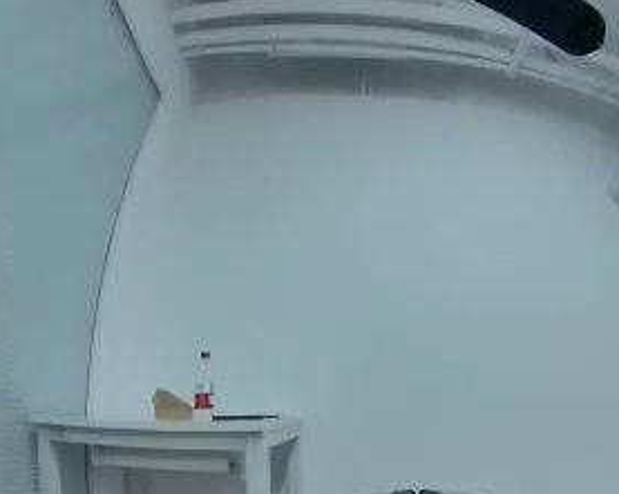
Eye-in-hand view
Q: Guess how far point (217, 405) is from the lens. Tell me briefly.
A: Approximately 1.38 m.
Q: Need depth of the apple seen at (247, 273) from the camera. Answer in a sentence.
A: I don't see any apple in this image.
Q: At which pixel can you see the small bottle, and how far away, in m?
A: (204, 383), 1.09 m
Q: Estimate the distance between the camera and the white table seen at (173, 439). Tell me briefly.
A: About 0.83 m from the camera.
